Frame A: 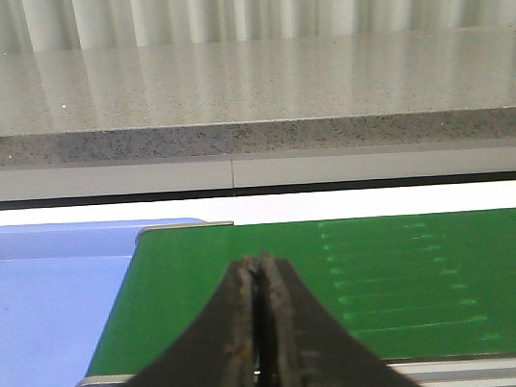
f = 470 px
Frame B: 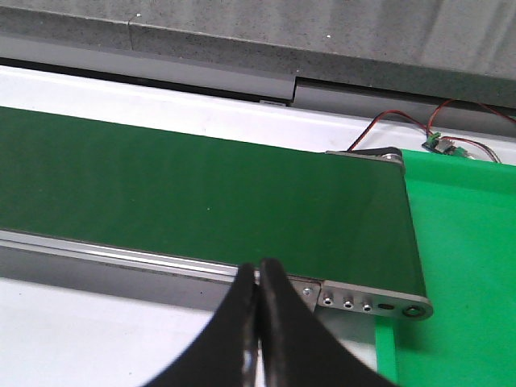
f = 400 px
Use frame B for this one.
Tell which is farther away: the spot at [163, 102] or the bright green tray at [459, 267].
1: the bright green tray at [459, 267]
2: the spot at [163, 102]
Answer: 2
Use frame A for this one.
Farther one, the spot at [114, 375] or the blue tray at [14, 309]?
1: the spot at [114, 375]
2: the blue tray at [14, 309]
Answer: 2
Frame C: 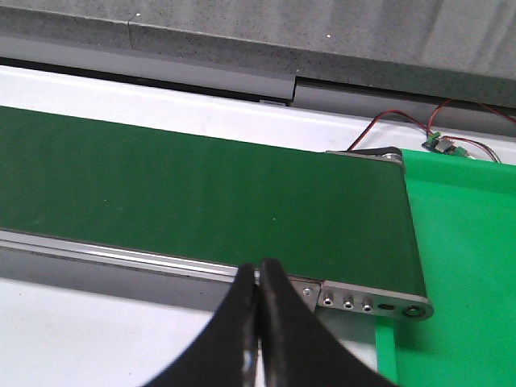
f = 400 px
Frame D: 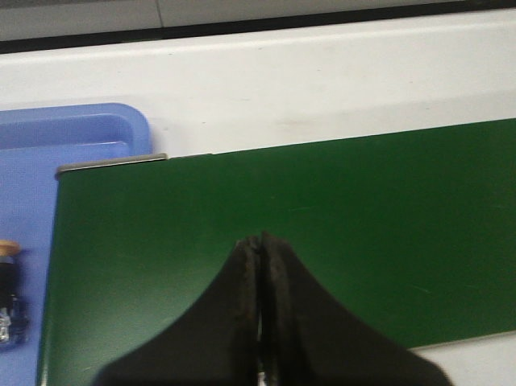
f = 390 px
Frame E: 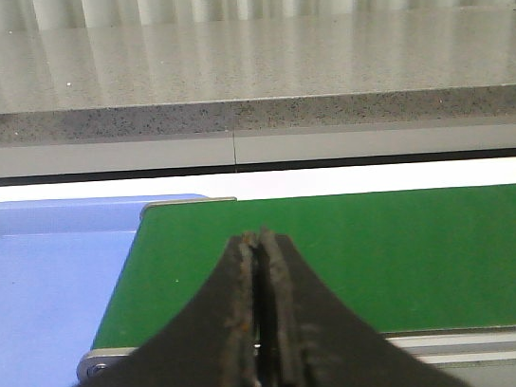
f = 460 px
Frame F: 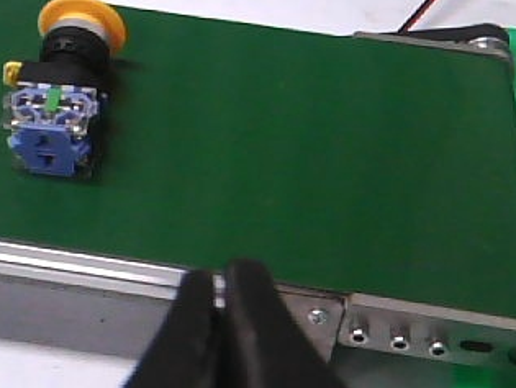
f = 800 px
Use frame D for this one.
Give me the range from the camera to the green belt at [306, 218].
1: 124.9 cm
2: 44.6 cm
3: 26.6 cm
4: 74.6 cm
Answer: 3
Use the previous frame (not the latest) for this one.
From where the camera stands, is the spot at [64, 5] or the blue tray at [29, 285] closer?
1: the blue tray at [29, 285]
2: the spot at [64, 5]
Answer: 1
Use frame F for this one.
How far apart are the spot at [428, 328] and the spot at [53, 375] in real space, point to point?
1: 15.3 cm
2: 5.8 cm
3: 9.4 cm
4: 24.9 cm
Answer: 1
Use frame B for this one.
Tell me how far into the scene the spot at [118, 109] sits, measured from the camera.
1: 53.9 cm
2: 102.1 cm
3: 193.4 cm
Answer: 1
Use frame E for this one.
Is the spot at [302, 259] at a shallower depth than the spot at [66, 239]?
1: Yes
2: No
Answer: 1
